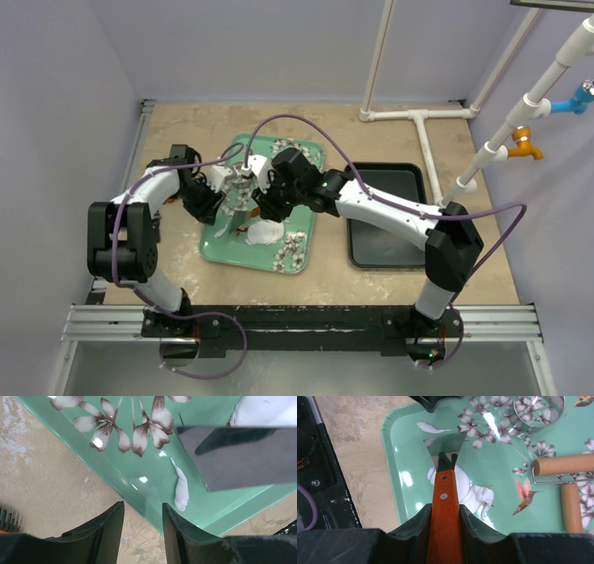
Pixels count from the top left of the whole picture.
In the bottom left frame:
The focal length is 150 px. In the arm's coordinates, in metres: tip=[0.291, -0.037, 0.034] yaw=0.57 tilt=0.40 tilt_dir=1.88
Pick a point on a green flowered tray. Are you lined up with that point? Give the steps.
Green flowered tray: at (154, 471)
Where the gripper would land: (141, 494)
Offset right in the image ≈ 0.014 m
Offset up in the image ≈ 0.028 m
Image right, in the arm's axes = (cos(yaw), sin(yaw)) = (cos(0.57), sin(0.57)) = (0.842, 0.540)
Image up, in the arm's axes = (-sin(yaw), cos(yaw)) = (-0.540, 0.842)
Move = offset right × image right + offset up × image up = 0.014 × (0.842, 0.540) + 0.028 × (-0.540, 0.842) = (-0.003, 0.031) m
Target = tip + move = (0.291, -0.037) + (-0.003, 0.031) = (0.288, -0.006) m
Length of the move = √((-0.003)² + 0.031²) = 0.031 m
Lined up (within 0.02 m)? 0.031 ≥ 0.02, so no
